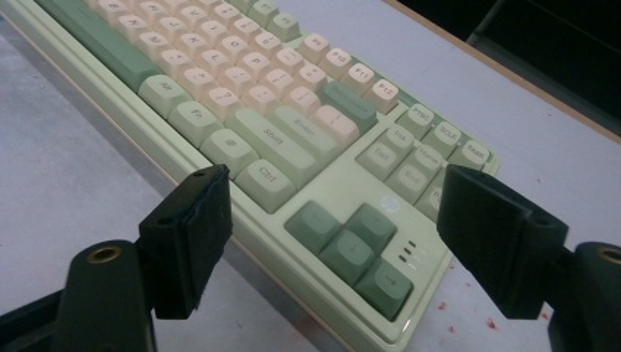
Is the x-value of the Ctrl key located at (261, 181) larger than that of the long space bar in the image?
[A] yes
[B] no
A
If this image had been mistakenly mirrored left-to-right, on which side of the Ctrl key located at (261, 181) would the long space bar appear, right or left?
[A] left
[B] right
B
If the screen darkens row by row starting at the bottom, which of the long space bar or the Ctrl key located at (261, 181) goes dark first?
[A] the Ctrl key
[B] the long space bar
A
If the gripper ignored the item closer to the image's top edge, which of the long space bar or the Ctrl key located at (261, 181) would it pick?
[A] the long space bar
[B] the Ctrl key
B
